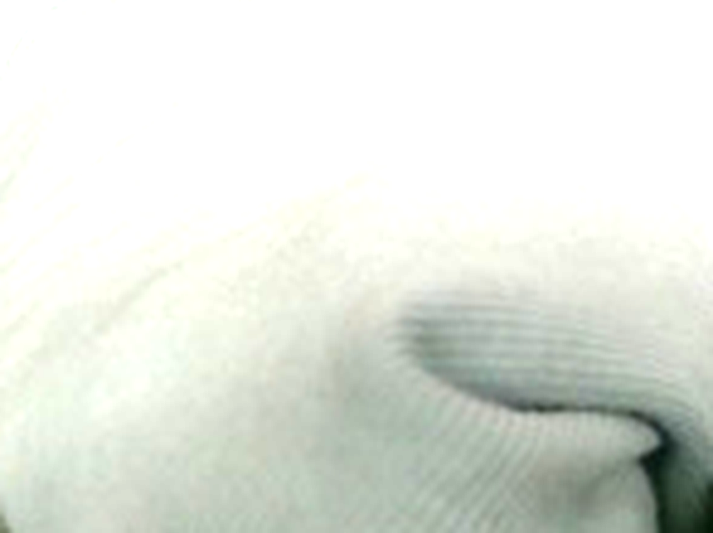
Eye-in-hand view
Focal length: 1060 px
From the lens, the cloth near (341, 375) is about 2.8 in away.
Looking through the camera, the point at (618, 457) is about 2.9 in away.
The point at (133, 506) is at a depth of 3.0 in.
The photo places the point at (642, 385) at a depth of 2.9 in.
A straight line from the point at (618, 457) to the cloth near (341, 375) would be 0.8 in long.
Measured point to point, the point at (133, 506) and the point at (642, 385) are 1.5 in apart.
